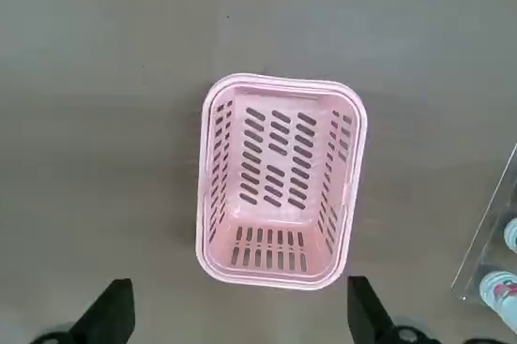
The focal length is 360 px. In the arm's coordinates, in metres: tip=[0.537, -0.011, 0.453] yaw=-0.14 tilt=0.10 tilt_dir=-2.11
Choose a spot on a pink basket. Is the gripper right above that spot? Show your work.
Pink basket: at (282, 141)
Going straight down, the gripper lands at: (270, 128)
Offset right in the image ≈ 0.019 m
Offset up in the image ≈ -0.021 m
Image right, in the arm's axes = (cos(yaw), sin(yaw)) = (cos(-0.14), sin(-0.14)) = (0.990, -0.140)
Image up, in the arm's axes = (-sin(yaw), cos(yaw)) = (0.140, 0.990)
Move = offset right * image right + offset up * image up = 0.019 * (0.990, -0.140) + (-0.021) * (0.140, 0.990) = (0.016, -0.023) m
Target = tip + move = (0.537, -0.011) + (0.016, -0.023) = (0.553, -0.034) m
Length of the move = sqrt(0.016^2 + (-0.023)^2) = 0.028 m
Lined up (within 0.02 m)? 0.028 >= 0.02, so no
